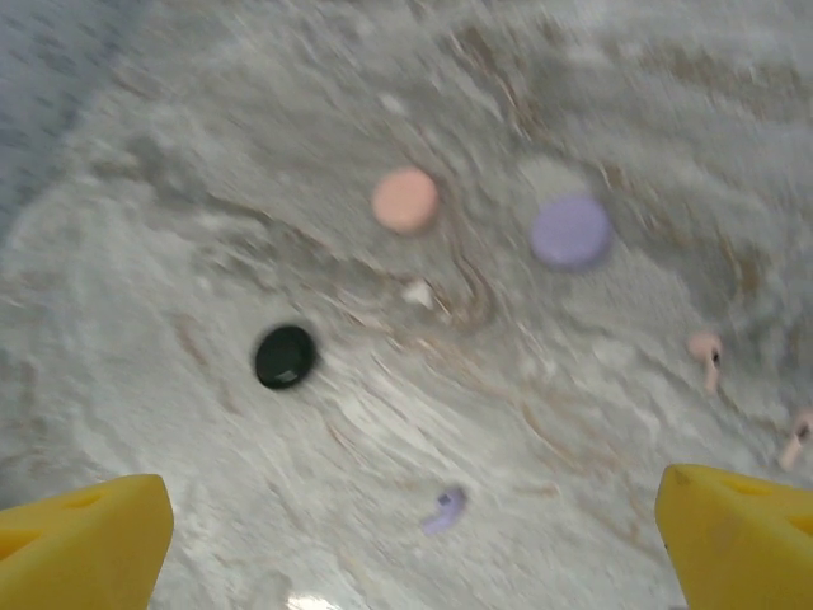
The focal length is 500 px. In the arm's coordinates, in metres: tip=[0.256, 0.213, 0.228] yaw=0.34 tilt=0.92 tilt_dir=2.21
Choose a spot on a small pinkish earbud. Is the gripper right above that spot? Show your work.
Small pinkish earbud: pixel (704, 346)
Spot straight below the gripper: (553, 513)
Gap right in the picture ~ 0.092 m
Gap up in the picture ~ 0.082 m
Picture right, in the arm's axes = (cos(yaw), sin(yaw)) = (cos(0.34), sin(0.34)) = (0.943, 0.333)
Picture up, in the arm's axes = (-sin(yaw), cos(yaw)) = (-0.333, 0.943)
Move = gap right * picture right + gap up * picture up = 0.092 * (0.943, 0.333) + 0.082 * (-0.333, 0.943) = (0.059, 0.108) m
Goal = tip + move = (0.256, 0.213) + (0.059, 0.108) = (0.315, 0.321) m
Length of the move = sqrt(0.059**2 + 0.108**2) = 0.123 m
Lined up (within 0.02 m)? 0.123 >= 0.02, so no
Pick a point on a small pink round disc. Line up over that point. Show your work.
Small pink round disc: pixel (404, 197)
Spot straight below the gripper: (553, 513)
Gap right in the picture ~ -0.075 m
Gap up in the picture ~ 0.214 m
Picture right, in the arm's axes = (cos(yaw), sin(yaw)) = (cos(0.34), sin(0.34)) = (0.943, 0.333)
Picture up, in the arm's axes = (-sin(yaw), cos(yaw)) = (-0.333, 0.943)
Move = gap right * picture right + gap up * picture up = -0.075 * (0.943, 0.333) + 0.214 * (-0.333, 0.943) = (-0.142, 0.177) m
Goal = tip + move = (0.256, 0.213) + (-0.142, 0.177) = (0.114, 0.390) m
Length of the move = sqrt((-0.142)**2 + 0.177**2) = 0.227 m
Lined up already (within 0.02 m)? 0.227 >= 0.02, so no
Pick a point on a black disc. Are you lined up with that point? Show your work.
Black disc: pixel (286, 352)
Spot straight below the gripper: (553, 513)
Gap right in the picture ~ -0.169 m
Gap up in the picture ~ 0.111 m
Picture right, in the arm's axes = (cos(yaw), sin(yaw)) = (cos(0.34), sin(0.34)) = (0.943, 0.333)
Picture up, in the arm's axes = (-sin(yaw), cos(yaw)) = (-0.333, 0.943)
Move = gap right * picture right + gap up * picture up = -0.169 * (0.943, 0.333) + 0.111 * (-0.333, 0.943) = (-0.196, 0.048) m
Goal = tip + move = (0.256, 0.213) + (-0.196, 0.048) = (0.060, 0.261) m
Length of the move = sqrt((-0.196)**2 + 0.048**2) = 0.202 m
Lined up (within 0.02 m)? 0.202 >= 0.02, so no
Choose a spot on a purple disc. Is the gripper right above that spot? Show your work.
Purple disc: pixel (572, 231)
Spot straight below the gripper: (553, 513)
Gap right in the picture ~ 0.035 m
Gap up in the picture ~ 0.161 m
Picture right, in the arm's axes = (cos(yaw), sin(yaw)) = (cos(0.34), sin(0.34)) = (0.943, 0.333)
Picture up, in the arm's axes = (-sin(yaw), cos(yaw)) = (-0.333, 0.943)
Move = gap right * picture right + gap up * picture up = 0.035 * (0.943, 0.333) + 0.161 * (-0.333, 0.943) = (-0.021, 0.163) m
Goal = tip + move = (0.256, 0.213) + (-0.021, 0.163) = (0.235, 0.376) m
Length of the move = sqrt((-0.021)**2 + 0.163**2) = 0.164 m
Lined up (within 0.02 m)? 0.164 >= 0.02, so no
